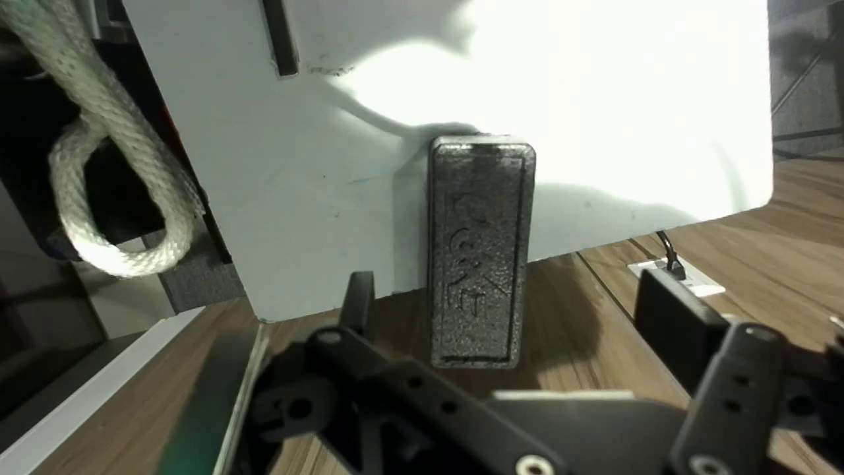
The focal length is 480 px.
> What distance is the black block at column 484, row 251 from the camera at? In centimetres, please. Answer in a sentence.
Looking through the camera, the black block at column 484, row 251 is about 24 centimetres away.
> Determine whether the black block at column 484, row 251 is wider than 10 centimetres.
no
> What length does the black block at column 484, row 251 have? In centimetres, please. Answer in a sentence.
From one end to the other, the black block at column 484, row 251 is roughly 12 centimetres.
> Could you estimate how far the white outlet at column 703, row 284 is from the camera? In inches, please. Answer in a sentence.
Relative to the camera, the white outlet at column 703, row 284 sits at a depth of 28 inches.
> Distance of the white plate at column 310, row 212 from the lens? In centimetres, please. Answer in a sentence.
The camera is separated from the white plate at column 310, row 212 by 28 centimetres.
